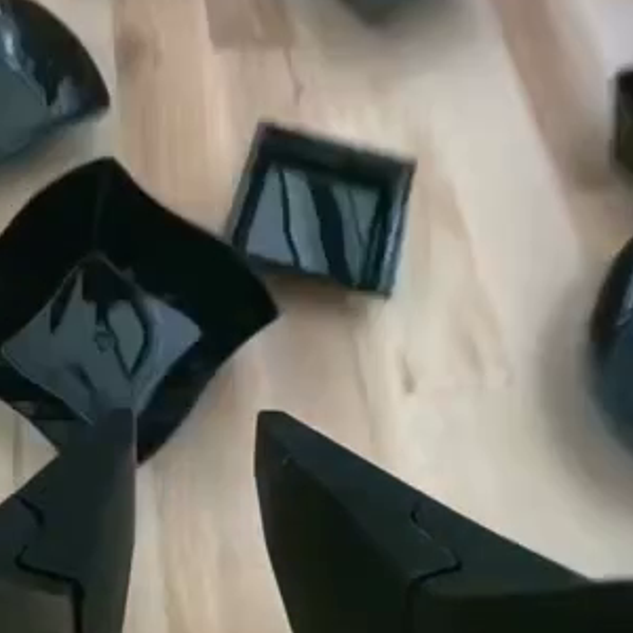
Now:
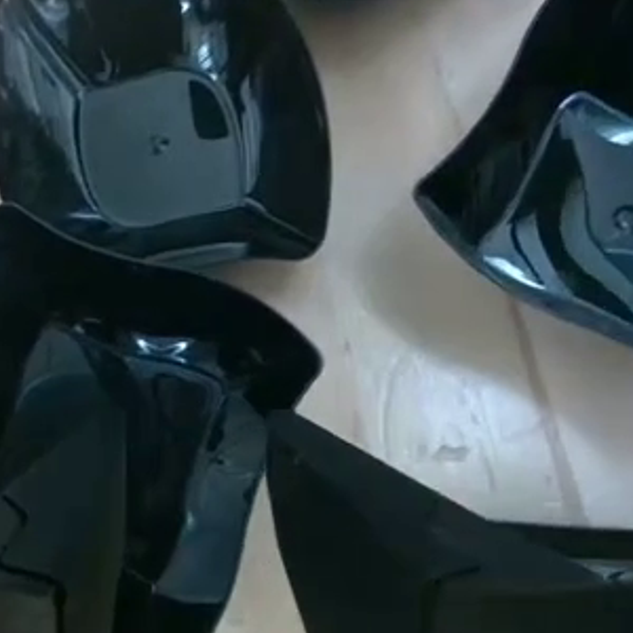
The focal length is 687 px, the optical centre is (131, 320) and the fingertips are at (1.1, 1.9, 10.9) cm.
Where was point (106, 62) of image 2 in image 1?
out of view
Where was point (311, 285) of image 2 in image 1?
out of view
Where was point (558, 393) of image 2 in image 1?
[28, 459]
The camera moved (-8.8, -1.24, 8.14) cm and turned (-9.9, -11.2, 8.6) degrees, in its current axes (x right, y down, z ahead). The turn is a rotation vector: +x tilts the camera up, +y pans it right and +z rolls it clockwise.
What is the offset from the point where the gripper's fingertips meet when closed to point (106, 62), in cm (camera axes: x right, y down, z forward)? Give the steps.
Same point in image 1: out of view, so can't triangulate
Depth ≈ 18.0 cm
Right of the camera = (x - centre x) · depth / focal length = (106 - 131) · 18.0 / 687 = -0.7 cm
Down from the camera = (y - centre y) · depth / focal length = (62 - 320) · 18.0 / 687 = -6.8 cm
Offset = (right, down, depth) - fingertips = (-0.7, -6.8, 18.0) - (1.1, 1.9, 10.9) = (-1.8, -8.7, 7.1) cm
Between the fingers? no
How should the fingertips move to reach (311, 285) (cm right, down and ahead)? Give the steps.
Same point in image 1: out of view, so can't triangulate
Depth ≈ 18.5 cm
Right of the camera = (x - centre x) · depth / focal length = (311 - 131) · 18.5 / 687 = 4.8 cm
Down from the camera = (y - centre y) · depth / focal length = (285 - 320) · 18.5 / 687 = -0.9 cm
Offset = (right, down, depth) - fingertips = (4.8, -0.9, 18.5) - (1.1, 1.9, 10.9) = (3.7, -2.8, 7.6) cm
Between the fingers? no
